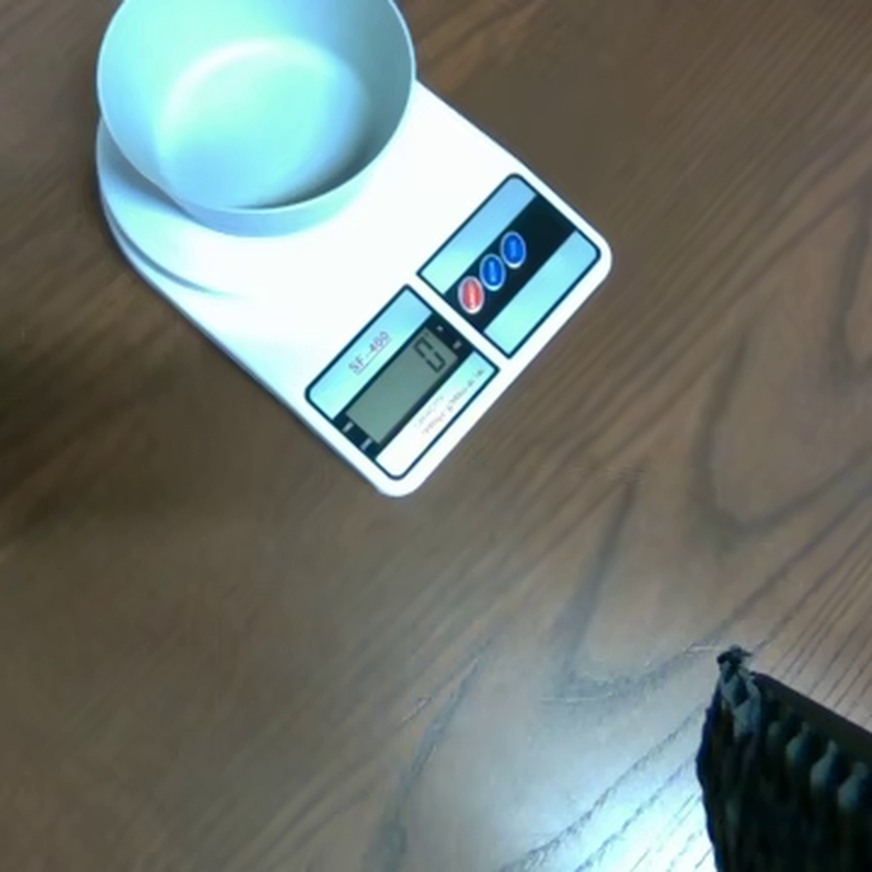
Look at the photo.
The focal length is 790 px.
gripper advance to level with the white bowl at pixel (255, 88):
30 cm
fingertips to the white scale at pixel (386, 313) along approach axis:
26 cm
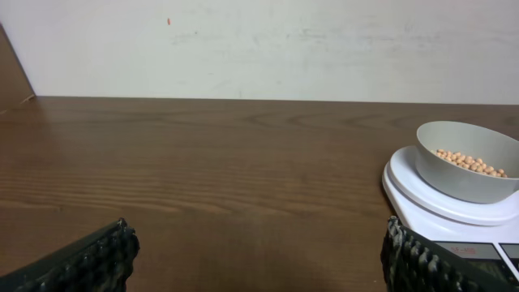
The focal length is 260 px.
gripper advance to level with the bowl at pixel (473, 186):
15 cm
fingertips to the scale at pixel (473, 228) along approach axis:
14 cm
